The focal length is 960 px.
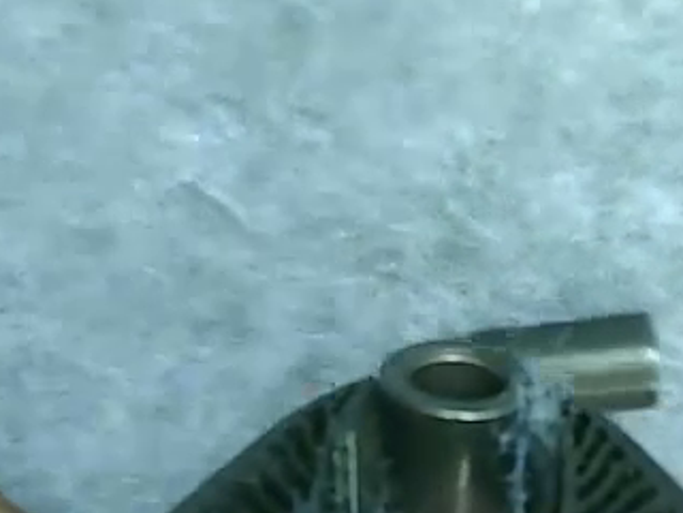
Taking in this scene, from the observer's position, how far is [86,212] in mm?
188

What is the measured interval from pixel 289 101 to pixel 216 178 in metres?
0.02

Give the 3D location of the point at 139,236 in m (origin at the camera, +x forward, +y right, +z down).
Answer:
(0.188, -0.037, -0.004)

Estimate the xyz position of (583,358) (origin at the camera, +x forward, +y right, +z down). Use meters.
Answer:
(0.164, 0.042, 0.018)

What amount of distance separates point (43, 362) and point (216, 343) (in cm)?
3.4

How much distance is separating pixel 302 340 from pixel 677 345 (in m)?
0.07

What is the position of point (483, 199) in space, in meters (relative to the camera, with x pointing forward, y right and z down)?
(0.173, 0.026, -0.010)

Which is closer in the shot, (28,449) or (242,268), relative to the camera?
(242,268)

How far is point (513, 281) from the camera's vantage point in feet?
0.58

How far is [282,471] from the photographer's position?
11.0cm

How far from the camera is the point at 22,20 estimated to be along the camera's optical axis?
0.18 m

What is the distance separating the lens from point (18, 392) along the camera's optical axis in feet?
0.67

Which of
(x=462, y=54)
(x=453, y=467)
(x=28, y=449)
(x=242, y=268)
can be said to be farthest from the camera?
(x=28, y=449)

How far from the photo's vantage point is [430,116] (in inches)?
6.70

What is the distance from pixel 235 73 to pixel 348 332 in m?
0.05

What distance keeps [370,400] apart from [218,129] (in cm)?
7.3

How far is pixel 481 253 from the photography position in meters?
0.18

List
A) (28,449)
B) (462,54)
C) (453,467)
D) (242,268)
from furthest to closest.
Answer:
(28,449)
(242,268)
(462,54)
(453,467)

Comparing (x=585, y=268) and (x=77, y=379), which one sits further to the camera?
(x=77, y=379)

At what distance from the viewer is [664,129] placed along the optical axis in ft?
0.54

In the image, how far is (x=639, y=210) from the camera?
16.9cm
